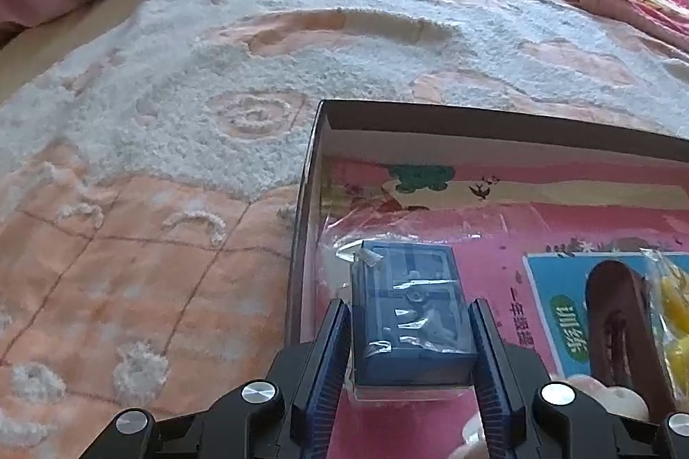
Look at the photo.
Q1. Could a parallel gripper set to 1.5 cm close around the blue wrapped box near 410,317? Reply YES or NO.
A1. NO

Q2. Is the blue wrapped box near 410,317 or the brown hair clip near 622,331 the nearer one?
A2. Going with the blue wrapped box.

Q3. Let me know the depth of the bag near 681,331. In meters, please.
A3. About 0.143 m.

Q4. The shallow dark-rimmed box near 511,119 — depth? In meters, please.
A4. Somewhere near 0.235 m.

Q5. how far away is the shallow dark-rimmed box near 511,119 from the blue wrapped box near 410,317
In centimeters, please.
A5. Just about 16.3 cm.

